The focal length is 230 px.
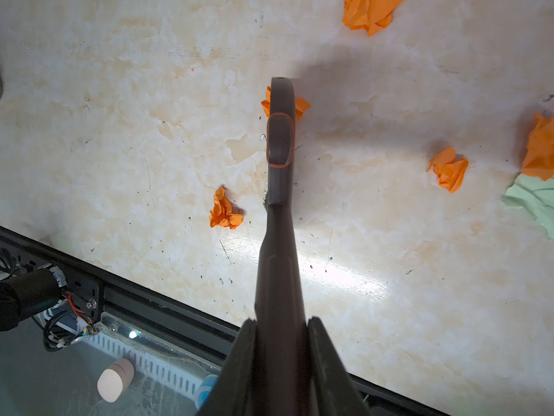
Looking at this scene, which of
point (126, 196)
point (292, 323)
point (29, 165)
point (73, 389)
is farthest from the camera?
point (73, 389)

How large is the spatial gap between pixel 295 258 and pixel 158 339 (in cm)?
34.9

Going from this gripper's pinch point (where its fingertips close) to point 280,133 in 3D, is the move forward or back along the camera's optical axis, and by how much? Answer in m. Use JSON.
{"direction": "forward", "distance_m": 0.041}

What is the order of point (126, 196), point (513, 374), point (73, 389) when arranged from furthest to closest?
1. point (73, 389)
2. point (126, 196)
3. point (513, 374)

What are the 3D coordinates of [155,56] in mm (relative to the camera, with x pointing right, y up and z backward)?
(-160, 186, -301)

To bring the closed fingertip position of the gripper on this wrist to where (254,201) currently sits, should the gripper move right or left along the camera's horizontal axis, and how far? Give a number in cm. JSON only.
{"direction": "left", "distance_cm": 2.9}

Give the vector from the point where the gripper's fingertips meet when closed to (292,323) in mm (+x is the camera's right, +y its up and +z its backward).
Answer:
(5, 8, 12)

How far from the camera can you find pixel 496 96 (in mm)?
202

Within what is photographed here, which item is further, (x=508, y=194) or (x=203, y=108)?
(x=203, y=108)

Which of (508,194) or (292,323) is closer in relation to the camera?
(292,323)

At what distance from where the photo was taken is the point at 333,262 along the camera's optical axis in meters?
0.268

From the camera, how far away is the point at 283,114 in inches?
5.58

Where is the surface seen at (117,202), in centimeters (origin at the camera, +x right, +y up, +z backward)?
(-24.0, 0.8, -35.5)

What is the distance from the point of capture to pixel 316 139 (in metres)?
0.255

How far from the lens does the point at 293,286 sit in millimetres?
98

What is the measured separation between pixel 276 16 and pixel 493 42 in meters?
0.210

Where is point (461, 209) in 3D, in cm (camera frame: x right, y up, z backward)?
(17.9, -0.1, -22.3)

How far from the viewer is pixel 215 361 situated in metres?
0.336

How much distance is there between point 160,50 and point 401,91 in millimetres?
296

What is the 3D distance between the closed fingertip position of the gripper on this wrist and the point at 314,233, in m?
0.180

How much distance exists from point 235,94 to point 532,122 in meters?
0.292

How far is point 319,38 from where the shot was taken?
239 mm

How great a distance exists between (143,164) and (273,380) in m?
0.337

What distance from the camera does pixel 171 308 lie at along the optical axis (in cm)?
35.1

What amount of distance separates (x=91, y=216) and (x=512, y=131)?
0.540m

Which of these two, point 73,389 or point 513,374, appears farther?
point 73,389

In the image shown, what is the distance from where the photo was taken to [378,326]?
26.3 cm
